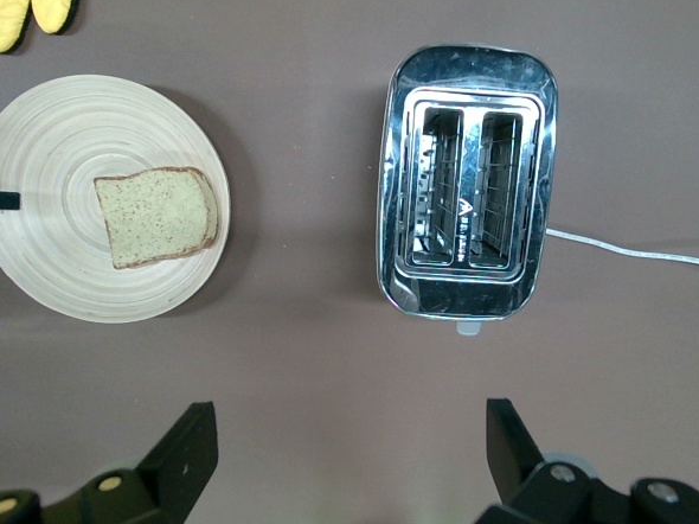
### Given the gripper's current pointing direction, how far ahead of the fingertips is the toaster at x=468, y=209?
About 26.0 cm.

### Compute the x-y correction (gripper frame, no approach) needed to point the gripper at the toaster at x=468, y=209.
9.2 cm right, 5.9 cm up.

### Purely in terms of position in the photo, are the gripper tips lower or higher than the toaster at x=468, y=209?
Lower.

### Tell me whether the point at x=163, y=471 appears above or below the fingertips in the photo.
Below.

